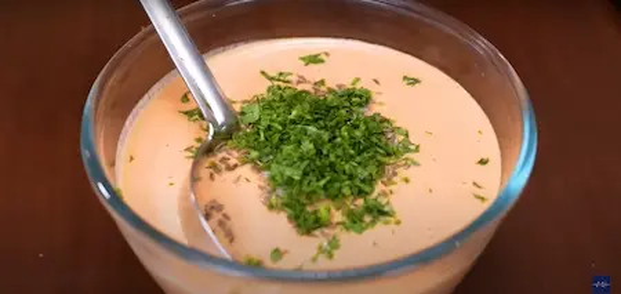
The depth at the green herb garnish at x=322, y=153 is 52.9cm.
The breadth of the green herb garnish at x=322, y=153 is about 8.2cm.
